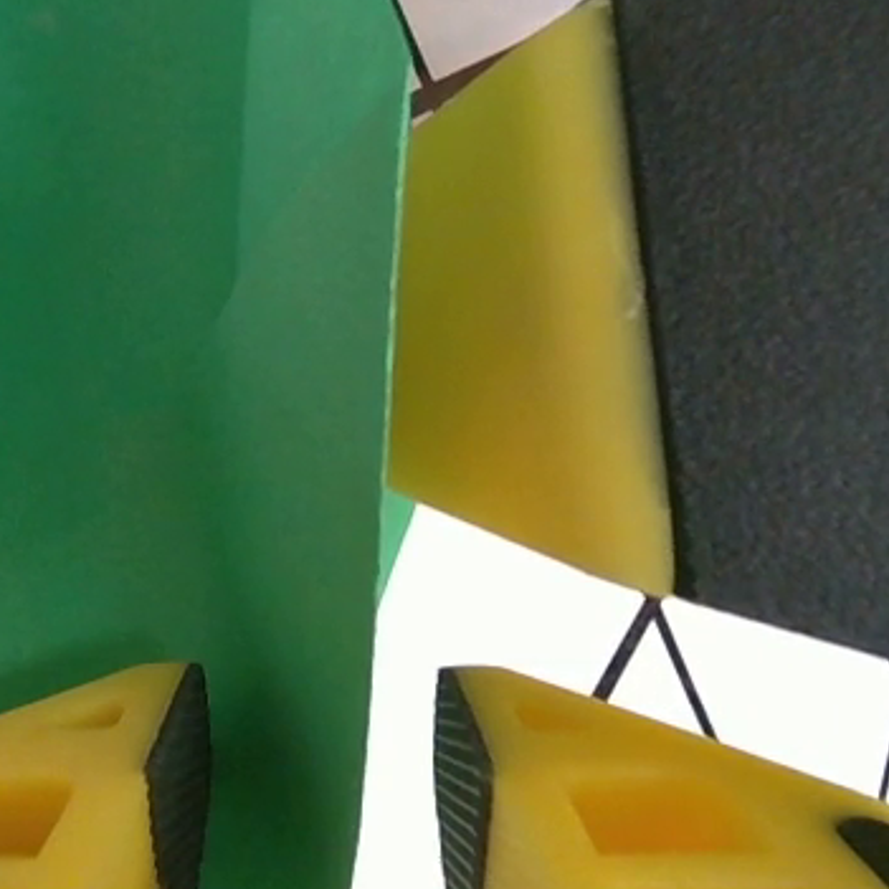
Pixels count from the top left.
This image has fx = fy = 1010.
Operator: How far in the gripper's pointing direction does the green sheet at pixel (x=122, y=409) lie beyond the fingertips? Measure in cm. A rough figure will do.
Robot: 2cm or so.
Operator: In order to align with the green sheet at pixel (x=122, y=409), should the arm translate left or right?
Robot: The green sheet at pixel (x=122, y=409)? left.
